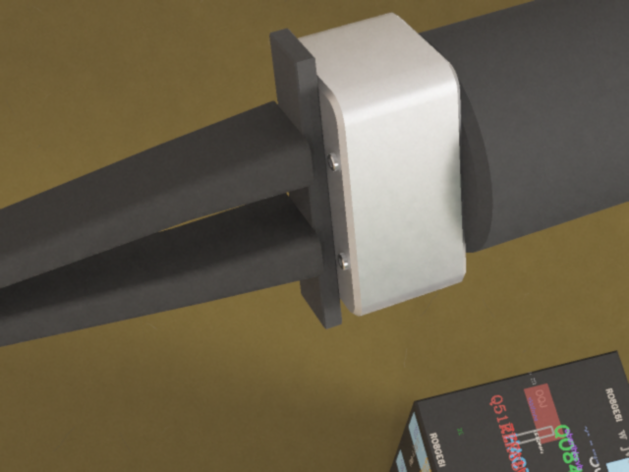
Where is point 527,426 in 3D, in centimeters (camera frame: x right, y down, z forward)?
(6.5, 5.8, 42.4)

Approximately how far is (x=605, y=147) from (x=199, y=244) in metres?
0.119

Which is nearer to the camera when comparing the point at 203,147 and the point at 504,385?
the point at 203,147

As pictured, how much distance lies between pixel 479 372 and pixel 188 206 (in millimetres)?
229

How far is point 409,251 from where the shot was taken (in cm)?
40.0

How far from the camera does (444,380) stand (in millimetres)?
568

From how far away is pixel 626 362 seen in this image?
1.876ft

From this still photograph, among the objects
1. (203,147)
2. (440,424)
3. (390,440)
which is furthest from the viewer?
(390,440)

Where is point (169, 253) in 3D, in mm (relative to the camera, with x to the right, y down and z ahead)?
(-41, 5, 395)

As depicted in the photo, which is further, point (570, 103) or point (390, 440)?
point (390, 440)

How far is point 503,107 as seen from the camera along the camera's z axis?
0.384 m

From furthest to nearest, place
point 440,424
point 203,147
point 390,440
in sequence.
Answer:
point 390,440
point 440,424
point 203,147

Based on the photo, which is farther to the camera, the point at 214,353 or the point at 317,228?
the point at 214,353

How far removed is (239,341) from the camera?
572mm

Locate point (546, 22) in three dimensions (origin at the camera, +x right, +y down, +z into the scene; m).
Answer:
(0.067, -0.061, 0.400)

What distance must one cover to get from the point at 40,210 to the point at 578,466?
17.7 centimetres

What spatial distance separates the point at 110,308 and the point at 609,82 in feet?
0.502

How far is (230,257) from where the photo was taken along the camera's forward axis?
1.285 ft

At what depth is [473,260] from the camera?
0.586m

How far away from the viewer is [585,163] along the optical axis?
39.4cm

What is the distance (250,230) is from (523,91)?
0.087 m

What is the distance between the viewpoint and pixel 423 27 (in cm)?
62.5

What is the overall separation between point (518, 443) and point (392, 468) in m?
0.106
